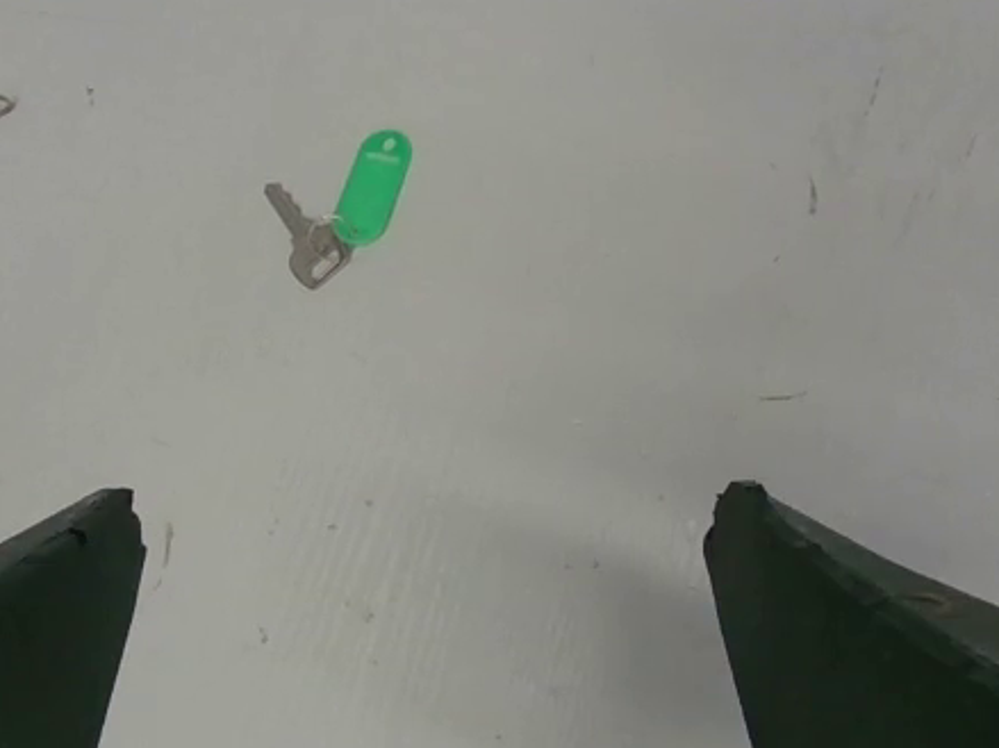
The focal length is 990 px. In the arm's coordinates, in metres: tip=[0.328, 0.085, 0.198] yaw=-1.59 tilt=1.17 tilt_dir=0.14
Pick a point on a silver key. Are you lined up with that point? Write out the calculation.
Silver key: at (319, 253)
Where the gripper would land if lowered vertically: (638, 586)
Error right in the image ≈ -0.116 m
Error up in the image ≈ 0.132 m
Image right, in the arm's axes = (cos(yaw), sin(yaw)) = (cos(-1.59), sin(-1.59)) = (-0.019, -1.000)
Image up, in the arm's axes = (-sin(yaw), cos(yaw)) = (1.000, -0.019)
Move = error right × image right + error up × image up = -0.116 × (-0.019, -1.000) + 0.132 × (1.000, -0.019) = (0.134, 0.113) m
Target = tip + move = (0.328, 0.085) + (0.134, 0.113) = (0.462, 0.198) m
Length of the move = √(0.134² + 0.113²) = 0.175 m
Lined up (within 0.02 m)? 0.175 ≥ 0.02, so no
